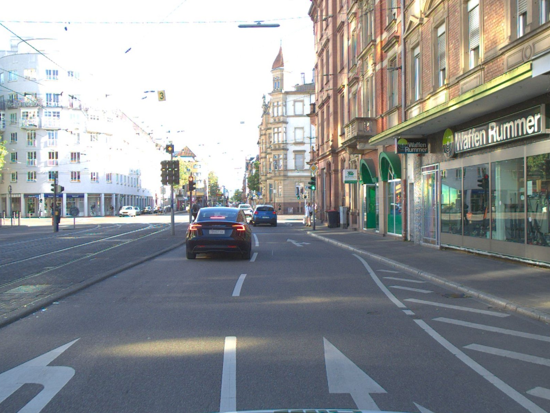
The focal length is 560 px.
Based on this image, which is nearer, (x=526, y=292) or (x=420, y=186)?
(x=526, y=292)

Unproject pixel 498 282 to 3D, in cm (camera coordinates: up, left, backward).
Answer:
(-140, -430, -1058)

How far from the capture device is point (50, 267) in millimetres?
13535

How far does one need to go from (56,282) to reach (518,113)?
10383 mm

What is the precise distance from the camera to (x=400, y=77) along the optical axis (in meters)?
22.8

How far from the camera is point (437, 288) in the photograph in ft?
34.3

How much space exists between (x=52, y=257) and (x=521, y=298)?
12.5 meters

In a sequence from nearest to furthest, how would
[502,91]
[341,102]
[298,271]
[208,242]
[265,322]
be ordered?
1. [265,322]
2. [502,91]
3. [298,271]
4. [208,242]
5. [341,102]

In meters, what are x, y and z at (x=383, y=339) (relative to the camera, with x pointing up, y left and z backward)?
(-1.48, -1.27, -6.47)

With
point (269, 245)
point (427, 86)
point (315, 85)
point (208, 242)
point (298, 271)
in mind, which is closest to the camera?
point (298, 271)

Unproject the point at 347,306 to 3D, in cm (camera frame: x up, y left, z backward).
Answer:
(-147, -113, -857)

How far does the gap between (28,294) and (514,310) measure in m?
7.76

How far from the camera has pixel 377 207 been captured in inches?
1047

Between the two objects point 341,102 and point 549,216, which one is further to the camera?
point 341,102

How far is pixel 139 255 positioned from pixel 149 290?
6.56m

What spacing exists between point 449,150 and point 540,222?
12.6 ft

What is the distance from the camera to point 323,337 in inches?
263

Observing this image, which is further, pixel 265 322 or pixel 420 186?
pixel 420 186

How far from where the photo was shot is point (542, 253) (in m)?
12.0

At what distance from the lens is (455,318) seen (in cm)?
761

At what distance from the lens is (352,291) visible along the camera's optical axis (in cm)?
1007

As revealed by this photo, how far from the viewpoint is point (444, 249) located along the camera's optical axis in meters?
17.7

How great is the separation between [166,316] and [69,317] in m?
1.32
